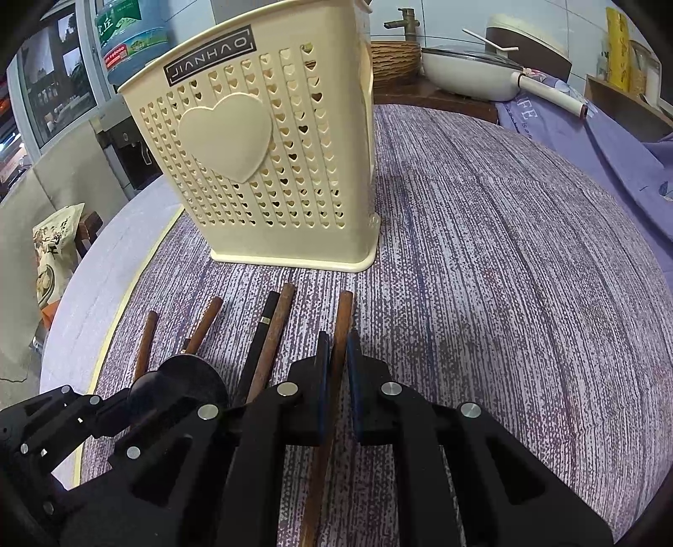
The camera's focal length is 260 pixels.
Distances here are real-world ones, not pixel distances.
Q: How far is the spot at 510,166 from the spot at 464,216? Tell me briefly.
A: About 138 mm apart.
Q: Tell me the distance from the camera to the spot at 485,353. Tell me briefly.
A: About 117 mm.
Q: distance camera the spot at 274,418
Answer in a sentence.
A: The camera is 64 mm from the spot at 274,418.
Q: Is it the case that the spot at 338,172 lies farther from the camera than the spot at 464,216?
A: No
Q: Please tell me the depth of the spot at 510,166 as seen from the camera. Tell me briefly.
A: Looks like 236 mm.
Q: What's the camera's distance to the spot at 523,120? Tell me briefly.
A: Somewhere near 407 mm.
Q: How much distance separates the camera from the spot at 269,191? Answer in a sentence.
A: I'd estimate 133 mm.
